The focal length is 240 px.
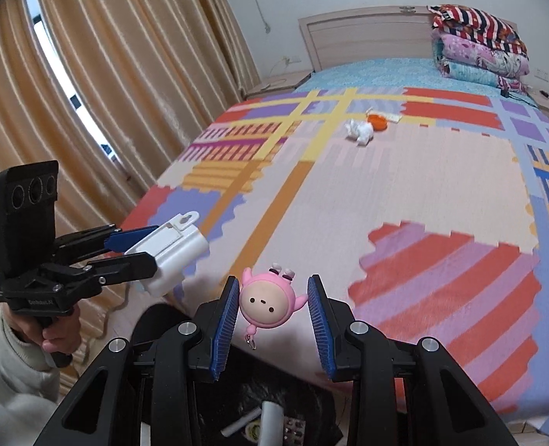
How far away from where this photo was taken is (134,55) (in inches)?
40.80

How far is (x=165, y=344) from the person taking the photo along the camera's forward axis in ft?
0.216

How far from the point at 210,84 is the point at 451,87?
162.8 centimetres

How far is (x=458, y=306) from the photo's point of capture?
0.134 metres

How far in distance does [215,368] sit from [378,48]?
82.09 inches

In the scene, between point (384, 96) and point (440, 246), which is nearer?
point (440, 246)

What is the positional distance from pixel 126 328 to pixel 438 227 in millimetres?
1520

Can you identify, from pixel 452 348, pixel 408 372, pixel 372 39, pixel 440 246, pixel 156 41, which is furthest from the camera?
pixel 372 39

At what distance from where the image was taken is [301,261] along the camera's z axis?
0.219m

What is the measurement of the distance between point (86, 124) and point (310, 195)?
4.376 ft

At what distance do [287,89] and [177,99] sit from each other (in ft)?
2.788

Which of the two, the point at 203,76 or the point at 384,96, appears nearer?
the point at 384,96

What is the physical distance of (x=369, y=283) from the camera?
0.179m

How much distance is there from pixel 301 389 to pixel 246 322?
0.263 m

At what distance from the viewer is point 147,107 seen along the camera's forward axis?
1.238 m

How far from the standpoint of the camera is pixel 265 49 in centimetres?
182.1

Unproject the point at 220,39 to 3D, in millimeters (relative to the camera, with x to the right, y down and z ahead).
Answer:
(-447, -1514, 1498)

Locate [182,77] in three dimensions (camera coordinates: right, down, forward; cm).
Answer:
(-65.4, -103.4, 137.0)

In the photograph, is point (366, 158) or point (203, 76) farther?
point (203, 76)

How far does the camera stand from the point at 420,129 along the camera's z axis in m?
0.278

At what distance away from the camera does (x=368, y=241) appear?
206 millimetres

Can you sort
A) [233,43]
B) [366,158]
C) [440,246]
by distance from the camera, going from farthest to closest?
1. [233,43]
2. [366,158]
3. [440,246]

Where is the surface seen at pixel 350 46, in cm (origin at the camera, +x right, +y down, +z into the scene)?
(60.1, -141.9, 146.1)
